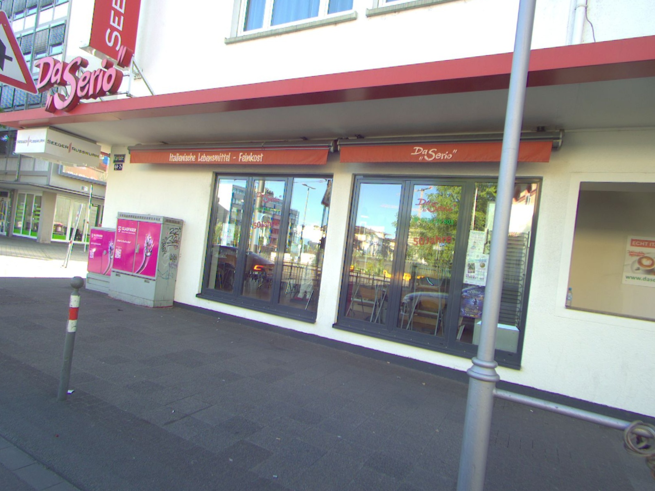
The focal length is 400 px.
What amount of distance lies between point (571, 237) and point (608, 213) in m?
2.18

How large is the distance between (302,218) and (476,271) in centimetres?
884

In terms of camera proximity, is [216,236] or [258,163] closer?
[258,163]

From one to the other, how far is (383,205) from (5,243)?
2008cm

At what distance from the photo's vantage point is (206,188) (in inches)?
312

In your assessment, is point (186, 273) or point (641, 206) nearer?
point (641, 206)

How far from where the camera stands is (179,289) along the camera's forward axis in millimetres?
8069

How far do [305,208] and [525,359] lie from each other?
39.3 feet

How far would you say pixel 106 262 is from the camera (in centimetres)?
862

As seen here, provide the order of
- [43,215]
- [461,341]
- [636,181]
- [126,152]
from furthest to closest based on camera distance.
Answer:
[43,215] → [126,152] → [461,341] → [636,181]

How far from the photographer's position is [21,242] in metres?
23.0

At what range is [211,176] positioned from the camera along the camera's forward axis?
7.87 metres

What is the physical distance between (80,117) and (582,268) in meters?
9.10

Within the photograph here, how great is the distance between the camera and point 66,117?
24.4 ft

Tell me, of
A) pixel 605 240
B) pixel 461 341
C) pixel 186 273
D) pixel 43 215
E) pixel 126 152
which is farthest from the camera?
pixel 43 215

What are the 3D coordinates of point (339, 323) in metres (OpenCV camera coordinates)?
(0.19, 1.20, 6.42)

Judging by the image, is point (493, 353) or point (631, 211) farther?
point (631, 211)

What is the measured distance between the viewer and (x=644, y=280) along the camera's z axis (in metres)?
6.32

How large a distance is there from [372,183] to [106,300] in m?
5.73

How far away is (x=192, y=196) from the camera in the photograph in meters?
8.12

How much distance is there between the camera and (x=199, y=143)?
8.11m

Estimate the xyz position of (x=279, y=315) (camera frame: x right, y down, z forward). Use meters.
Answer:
(-0.82, 1.15, 6.81)

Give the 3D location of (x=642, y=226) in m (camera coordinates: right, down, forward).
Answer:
(4.87, -0.28, 6.41)
